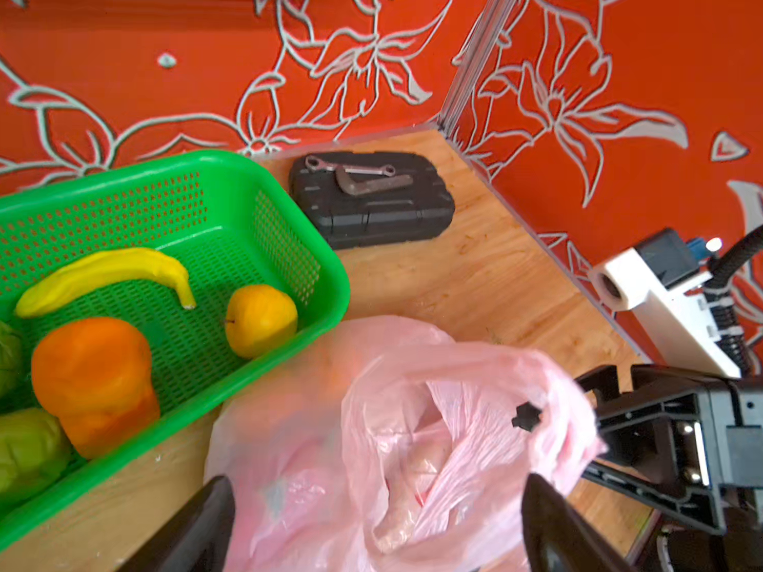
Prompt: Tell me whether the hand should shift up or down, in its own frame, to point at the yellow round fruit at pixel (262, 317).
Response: down

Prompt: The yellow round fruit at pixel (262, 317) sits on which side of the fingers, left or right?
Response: left

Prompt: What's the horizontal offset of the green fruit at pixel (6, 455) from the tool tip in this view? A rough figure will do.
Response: 27 cm to the left

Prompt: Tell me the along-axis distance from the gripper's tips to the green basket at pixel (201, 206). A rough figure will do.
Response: ~39 cm

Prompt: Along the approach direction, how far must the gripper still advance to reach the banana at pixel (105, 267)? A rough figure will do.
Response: ~29 cm

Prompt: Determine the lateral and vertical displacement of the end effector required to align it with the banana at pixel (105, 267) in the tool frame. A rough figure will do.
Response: 29 cm to the left; 5 cm down

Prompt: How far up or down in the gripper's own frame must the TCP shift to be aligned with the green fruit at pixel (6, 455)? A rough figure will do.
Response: 12 cm down

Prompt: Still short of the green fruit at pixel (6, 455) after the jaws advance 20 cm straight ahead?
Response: no

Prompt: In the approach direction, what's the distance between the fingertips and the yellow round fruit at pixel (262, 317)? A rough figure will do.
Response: ~24 cm

